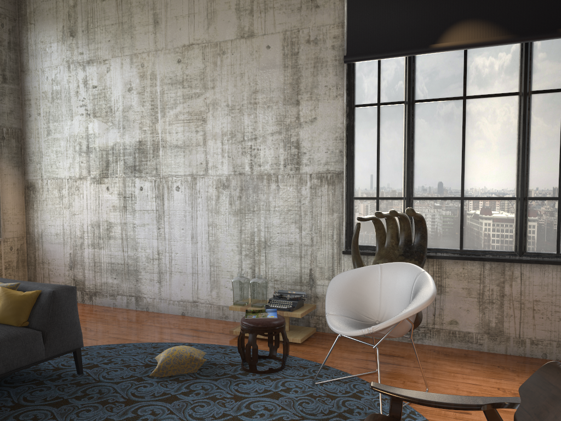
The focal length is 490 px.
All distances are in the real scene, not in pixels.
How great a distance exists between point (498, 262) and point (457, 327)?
80cm

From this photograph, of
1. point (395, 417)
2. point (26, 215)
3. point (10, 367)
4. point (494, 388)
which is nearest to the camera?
point (395, 417)

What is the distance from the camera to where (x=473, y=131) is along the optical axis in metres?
5.00

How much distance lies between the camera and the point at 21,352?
3.80 meters

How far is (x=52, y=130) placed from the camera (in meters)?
7.27

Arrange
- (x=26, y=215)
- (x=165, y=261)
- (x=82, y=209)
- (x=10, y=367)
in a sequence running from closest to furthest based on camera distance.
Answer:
(x=10, y=367) < (x=165, y=261) < (x=82, y=209) < (x=26, y=215)

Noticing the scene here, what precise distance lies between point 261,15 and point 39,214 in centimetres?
454

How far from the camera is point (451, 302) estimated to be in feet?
16.7

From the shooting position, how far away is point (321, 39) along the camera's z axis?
5.49 meters

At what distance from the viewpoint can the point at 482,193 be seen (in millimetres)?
5001

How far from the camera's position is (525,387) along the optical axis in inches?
96.4

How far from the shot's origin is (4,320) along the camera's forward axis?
397 centimetres

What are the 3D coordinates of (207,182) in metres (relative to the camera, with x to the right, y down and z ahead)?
(-0.94, -0.56, 6.22)

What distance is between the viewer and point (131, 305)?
22.5ft

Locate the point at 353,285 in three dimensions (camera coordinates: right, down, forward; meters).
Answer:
(0.64, 0.52, 4.25)

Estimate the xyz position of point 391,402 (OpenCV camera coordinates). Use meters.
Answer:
(0.61, 0.96, 2.64)

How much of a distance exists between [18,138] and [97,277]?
2530 millimetres

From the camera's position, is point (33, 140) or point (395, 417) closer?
point (395, 417)

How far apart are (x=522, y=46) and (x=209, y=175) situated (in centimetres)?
376

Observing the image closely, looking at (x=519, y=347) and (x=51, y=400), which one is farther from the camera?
(x=519, y=347)

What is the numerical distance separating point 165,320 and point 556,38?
17.3 ft

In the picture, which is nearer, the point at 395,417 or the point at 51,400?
the point at 395,417

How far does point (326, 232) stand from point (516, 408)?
3.34 metres
